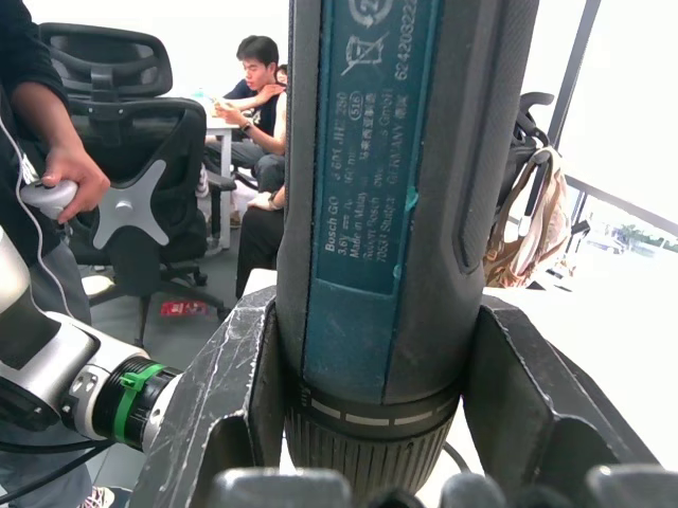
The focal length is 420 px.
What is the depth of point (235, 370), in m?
0.061
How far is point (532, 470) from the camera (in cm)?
6.0
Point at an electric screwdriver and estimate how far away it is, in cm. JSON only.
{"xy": [406, 87], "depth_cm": 5.5}
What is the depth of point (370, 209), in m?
0.059
